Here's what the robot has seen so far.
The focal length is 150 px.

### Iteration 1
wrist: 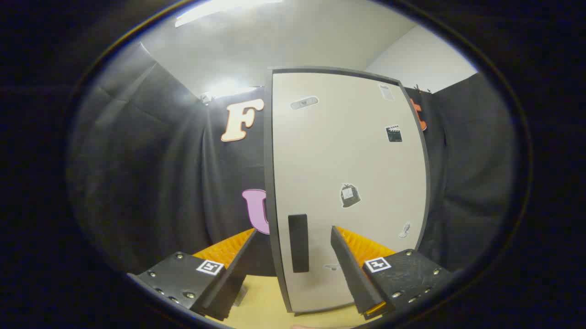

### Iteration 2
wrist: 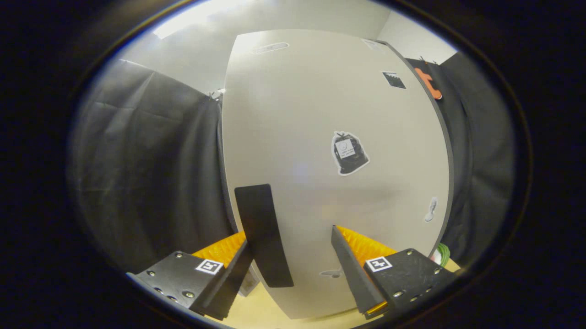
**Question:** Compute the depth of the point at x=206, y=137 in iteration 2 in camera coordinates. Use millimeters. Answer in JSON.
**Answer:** {"answer_mm": 714}

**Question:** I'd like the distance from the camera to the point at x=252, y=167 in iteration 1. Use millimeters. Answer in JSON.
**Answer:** {"answer_mm": 822}

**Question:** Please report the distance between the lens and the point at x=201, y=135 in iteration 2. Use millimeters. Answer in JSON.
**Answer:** {"answer_mm": 684}

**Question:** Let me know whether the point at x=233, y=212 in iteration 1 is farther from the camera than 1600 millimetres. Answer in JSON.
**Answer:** {"answer": false}

